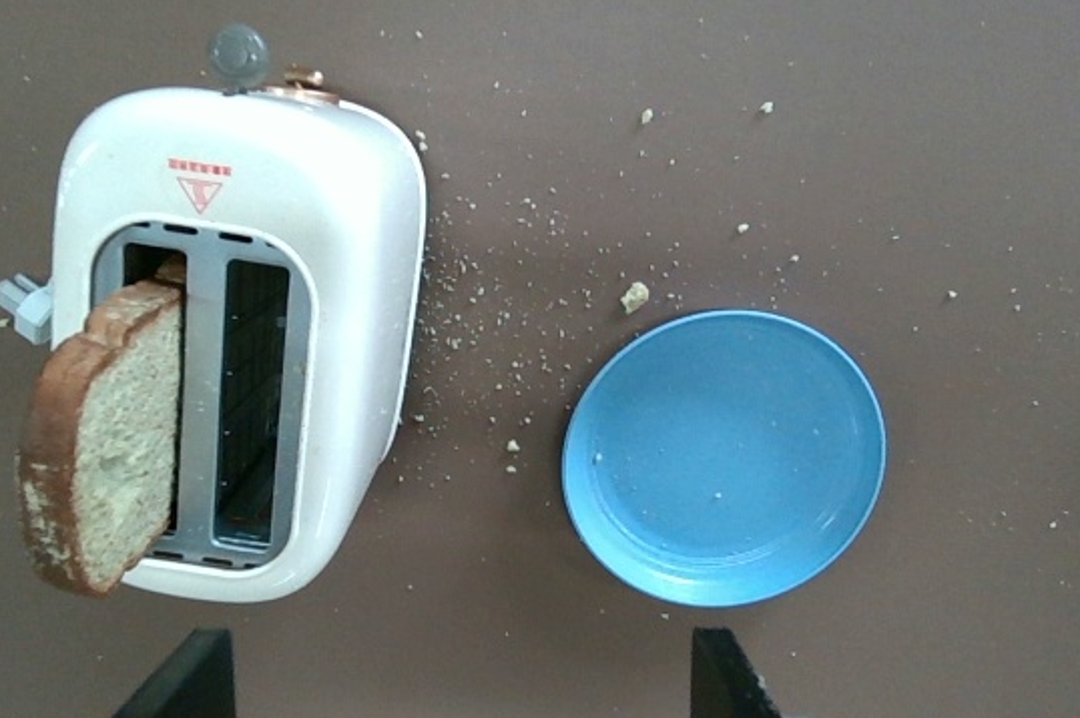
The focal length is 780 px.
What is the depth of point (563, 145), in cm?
44.5
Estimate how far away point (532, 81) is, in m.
0.43
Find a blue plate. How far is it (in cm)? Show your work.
Location: (723, 458)
Edges: (611, 571), (836, 347)
Size in pixels = sqrt((836 - 611)^2 + (571 - 347)^2) = 317 px
Real size ≈ 19.5 cm
Distance from the camera = focal length * real size / size in pixels = 780 * 19.5 / 317 = 48.0 cm
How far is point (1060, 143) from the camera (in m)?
0.44
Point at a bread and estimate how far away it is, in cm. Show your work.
Location: (99, 444)
Edges: (89, 594), (107, 300)
Size in pixels = sqrt((107 - 89)^2 + (594 - 300)^2) = 295 px
Real size ≈ 10.5 cm
Distance from the camera = focal length * real size / size in pixels = 780 * 10.5 / 295 = 27.8 cm
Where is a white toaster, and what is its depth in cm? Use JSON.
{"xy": [282, 187], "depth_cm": 29.3}
